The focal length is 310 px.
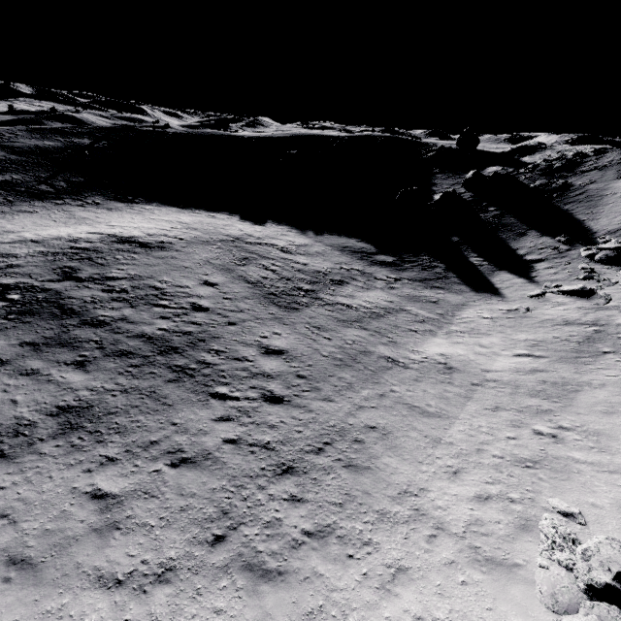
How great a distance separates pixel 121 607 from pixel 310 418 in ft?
23.9

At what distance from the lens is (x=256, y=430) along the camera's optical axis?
11.7m

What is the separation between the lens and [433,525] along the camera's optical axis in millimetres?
8969

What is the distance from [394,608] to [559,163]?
45.2 m

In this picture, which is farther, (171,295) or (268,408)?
(171,295)

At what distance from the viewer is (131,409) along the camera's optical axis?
1189 cm

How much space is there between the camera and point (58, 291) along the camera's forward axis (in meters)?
18.0

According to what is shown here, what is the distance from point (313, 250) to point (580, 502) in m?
23.6

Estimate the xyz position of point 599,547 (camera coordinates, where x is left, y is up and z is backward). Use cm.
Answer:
(-739, -608, -795)

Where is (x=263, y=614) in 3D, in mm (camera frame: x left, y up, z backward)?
(1079, -6973, -7117)

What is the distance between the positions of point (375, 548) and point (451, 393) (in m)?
7.93

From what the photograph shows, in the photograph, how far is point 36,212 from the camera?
30.6m

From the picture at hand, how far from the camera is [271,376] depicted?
46.6 ft

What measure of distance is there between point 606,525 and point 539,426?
3771 mm

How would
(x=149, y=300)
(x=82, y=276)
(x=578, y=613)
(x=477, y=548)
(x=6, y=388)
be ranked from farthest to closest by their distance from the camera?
(x=82, y=276)
(x=149, y=300)
(x=6, y=388)
(x=477, y=548)
(x=578, y=613)

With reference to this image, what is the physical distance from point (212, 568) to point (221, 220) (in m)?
31.2

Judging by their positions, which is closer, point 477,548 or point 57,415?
point 477,548

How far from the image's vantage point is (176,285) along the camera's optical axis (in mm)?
19906

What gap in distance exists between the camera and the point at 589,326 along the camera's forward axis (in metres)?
17.3

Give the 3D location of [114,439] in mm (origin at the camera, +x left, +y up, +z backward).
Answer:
(6789, -4464, -10781)

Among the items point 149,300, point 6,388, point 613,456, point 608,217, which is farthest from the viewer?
point 608,217

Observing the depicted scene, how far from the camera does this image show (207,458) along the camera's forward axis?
34.4ft

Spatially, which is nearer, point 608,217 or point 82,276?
point 82,276
